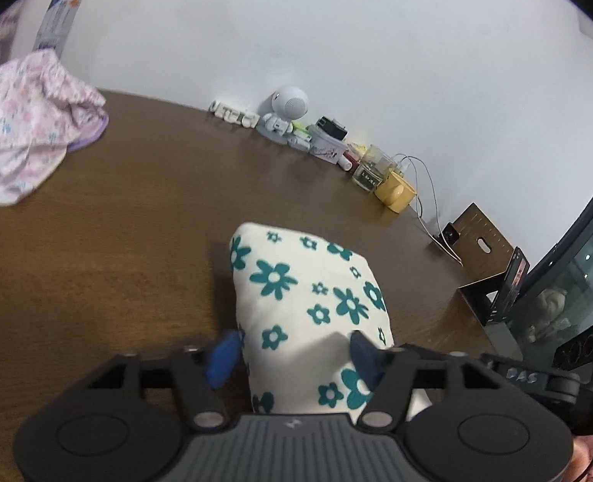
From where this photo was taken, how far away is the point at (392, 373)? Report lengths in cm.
7.9
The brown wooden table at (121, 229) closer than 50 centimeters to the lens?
Yep
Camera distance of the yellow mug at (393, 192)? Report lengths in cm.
69.0
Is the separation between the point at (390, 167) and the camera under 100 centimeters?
Yep
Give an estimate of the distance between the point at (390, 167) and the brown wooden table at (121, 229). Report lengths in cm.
65.1
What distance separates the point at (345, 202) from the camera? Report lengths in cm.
55.5
